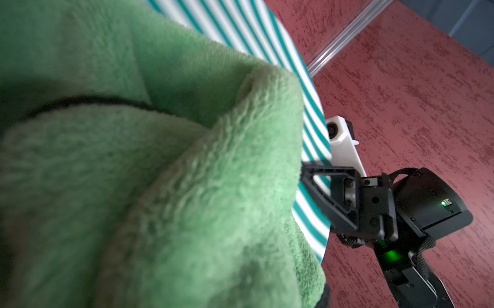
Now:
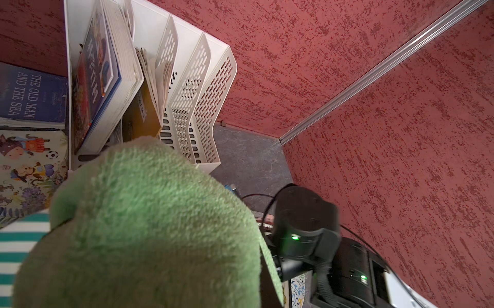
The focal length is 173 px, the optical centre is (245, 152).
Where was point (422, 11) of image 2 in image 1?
[318, 36]
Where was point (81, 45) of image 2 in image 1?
out of view
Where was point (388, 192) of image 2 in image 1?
hidden
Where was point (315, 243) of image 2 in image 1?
moved
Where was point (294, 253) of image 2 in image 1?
moved
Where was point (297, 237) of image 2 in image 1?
moved
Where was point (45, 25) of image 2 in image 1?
out of view
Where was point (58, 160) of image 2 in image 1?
out of view
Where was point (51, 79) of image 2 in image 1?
out of view
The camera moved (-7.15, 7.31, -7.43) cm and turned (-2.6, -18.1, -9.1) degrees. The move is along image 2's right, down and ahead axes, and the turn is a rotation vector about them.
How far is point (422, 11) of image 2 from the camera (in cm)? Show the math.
Match in image 1: (318, 36)
Lens distortion: small, but non-square pixels can throw off triangulation
Depth ≈ 53.6 cm
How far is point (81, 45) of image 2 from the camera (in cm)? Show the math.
Match in image 1: out of view, so can't triangulate
Depth ≈ 36.7 cm
